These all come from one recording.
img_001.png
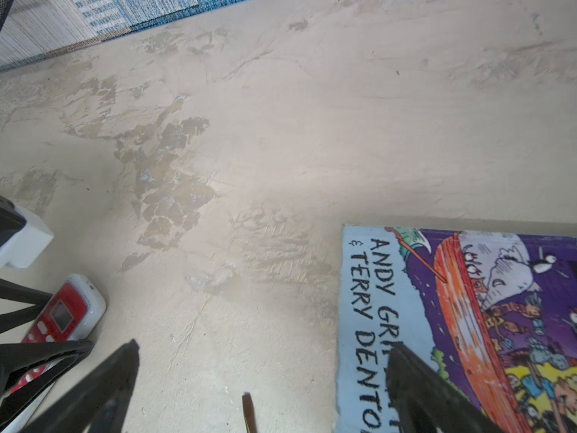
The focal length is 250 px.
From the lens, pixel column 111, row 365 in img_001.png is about 0.076 metres away.
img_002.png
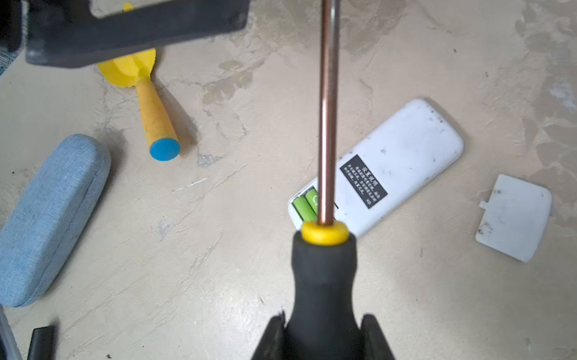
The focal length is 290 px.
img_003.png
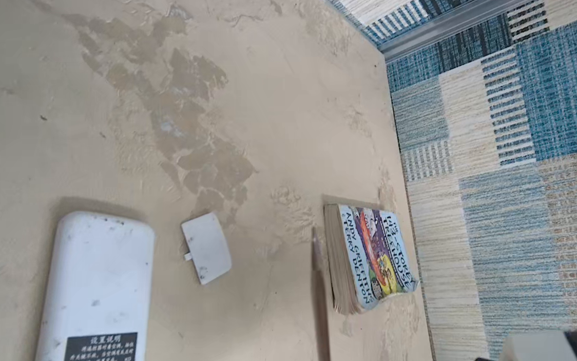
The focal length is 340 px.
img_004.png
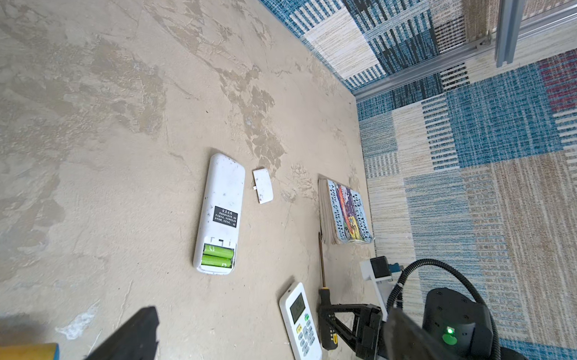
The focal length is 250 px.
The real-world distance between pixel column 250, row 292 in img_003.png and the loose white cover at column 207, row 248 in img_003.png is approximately 0.061 metres.
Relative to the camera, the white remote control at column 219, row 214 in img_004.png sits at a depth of 0.287 metres.
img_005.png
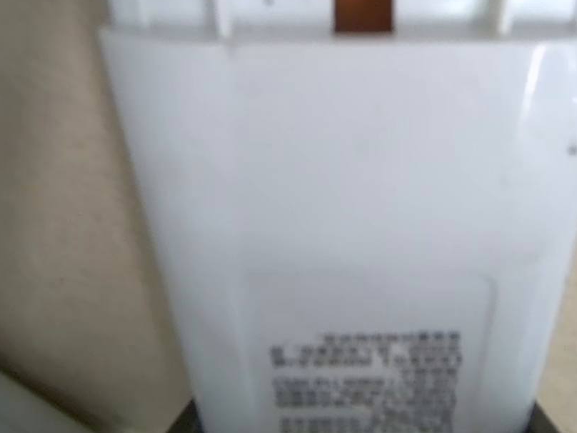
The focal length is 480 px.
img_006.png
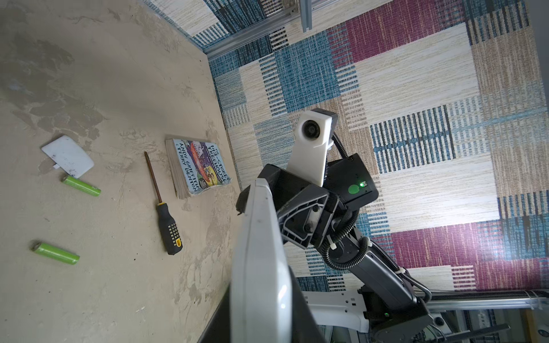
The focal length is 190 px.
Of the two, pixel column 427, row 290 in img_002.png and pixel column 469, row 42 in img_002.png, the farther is pixel column 469, row 42 in img_002.png.
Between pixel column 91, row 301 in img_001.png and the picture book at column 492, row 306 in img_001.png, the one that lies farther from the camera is pixel column 91, row 301 in img_001.png.
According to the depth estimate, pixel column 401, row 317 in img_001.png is 0.159 metres from the camera.
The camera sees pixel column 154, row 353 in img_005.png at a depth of 0.095 metres.
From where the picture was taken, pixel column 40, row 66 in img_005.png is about 0.064 metres away.
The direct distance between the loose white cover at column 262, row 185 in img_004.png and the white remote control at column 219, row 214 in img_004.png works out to 0.107 metres.
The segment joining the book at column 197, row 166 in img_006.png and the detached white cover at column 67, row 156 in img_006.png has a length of 0.248 metres.
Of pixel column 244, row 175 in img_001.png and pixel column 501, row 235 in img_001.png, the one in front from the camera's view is pixel column 501, row 235 in img_001.png.
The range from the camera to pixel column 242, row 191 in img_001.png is 0.240 metres.
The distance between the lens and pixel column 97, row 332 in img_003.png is 0.205 metres.
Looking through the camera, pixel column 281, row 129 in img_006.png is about 0.737 metres away.
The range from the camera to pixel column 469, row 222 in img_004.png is 0.697 metres.
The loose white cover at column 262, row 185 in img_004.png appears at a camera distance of 0.381 metres.
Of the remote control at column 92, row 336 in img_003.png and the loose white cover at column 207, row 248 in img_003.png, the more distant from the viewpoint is the loose white cover.
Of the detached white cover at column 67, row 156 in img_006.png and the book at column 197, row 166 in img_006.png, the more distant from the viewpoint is the book.
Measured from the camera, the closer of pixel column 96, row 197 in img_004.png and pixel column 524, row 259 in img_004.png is pixel column 96, row 197 in img_004.png.
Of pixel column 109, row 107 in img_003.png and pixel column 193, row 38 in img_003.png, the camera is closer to pixel column 109, row 107 in img_003.png.
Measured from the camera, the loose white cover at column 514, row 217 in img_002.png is 0.177 metres away.
